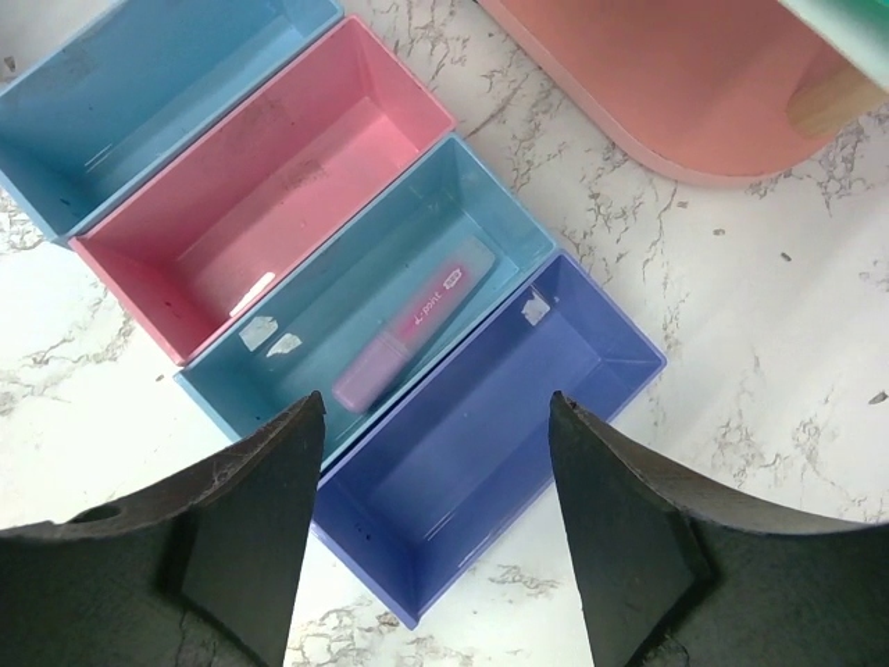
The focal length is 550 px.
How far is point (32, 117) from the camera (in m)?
0.259
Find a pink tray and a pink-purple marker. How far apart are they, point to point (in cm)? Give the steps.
Pink tray: pixel (227, 221), depth: about 30.8 cm
Pink-purple marker: pixel (454, 278), depth: about 29.9 cm
Difference across the image: about 13.4 cm
Depth difference = 30.8 - 29.9 = 0.9 cm
Total distance = sqrt(difference across the image^2 + depth difference^2) = sqrt(13.4^2 + 0.9^2) = 13.4 cm
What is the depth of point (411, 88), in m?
0.260
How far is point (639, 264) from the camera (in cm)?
32.8
